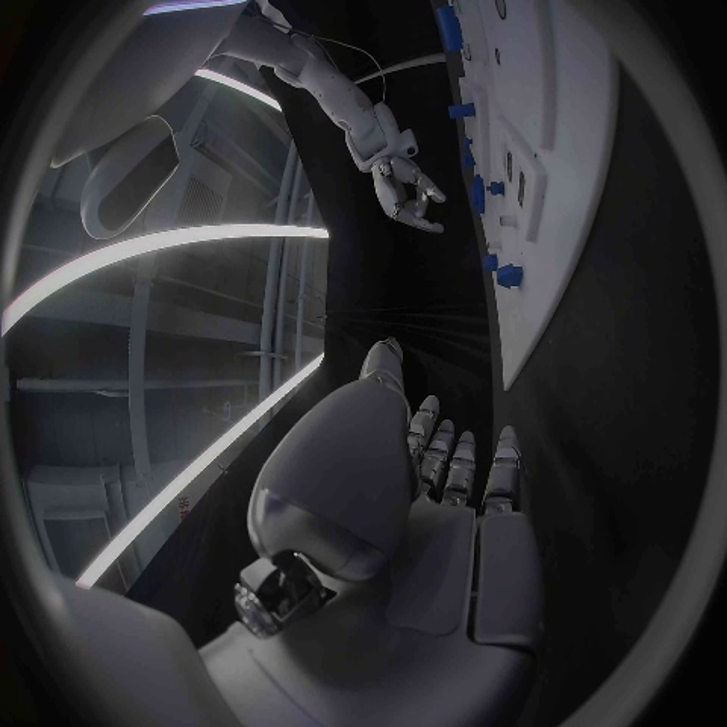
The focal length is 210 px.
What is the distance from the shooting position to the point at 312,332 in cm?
299.1

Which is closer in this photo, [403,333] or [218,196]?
[403,333]

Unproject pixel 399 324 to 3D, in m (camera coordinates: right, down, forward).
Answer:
(0.200, -0.197, 1.265)

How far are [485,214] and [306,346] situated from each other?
284.1 cm

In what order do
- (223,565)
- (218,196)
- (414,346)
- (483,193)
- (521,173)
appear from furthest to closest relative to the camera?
1. (218,196)
2. (414,346)
3. (223,565)
4. (483,193)
5. (521,173)

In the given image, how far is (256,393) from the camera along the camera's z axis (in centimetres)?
240.4

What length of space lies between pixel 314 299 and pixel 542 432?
310.8 centimetres

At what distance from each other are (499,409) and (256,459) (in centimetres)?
105.3

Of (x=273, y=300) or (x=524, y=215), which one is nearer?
(x=524, y=215)

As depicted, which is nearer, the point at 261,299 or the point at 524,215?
the point at 524,215

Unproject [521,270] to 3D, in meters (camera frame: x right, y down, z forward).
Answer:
(0.132, -0.064, 0.139)

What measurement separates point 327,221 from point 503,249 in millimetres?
1527

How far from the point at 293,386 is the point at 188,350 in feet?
3.883

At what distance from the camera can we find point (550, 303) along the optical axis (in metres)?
0.094

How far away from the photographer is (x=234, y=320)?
2064 mm

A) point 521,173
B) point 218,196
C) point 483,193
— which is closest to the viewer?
point 521,173

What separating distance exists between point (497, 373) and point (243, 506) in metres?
0.988

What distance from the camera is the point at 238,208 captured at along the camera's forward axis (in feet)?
6.739

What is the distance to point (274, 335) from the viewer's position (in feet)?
7.641

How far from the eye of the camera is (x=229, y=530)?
626 mm

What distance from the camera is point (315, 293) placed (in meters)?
2.986

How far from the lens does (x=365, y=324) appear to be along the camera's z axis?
1.395m

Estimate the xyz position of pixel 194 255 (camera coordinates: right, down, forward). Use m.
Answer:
(-1.810, -0.921, 1.607)
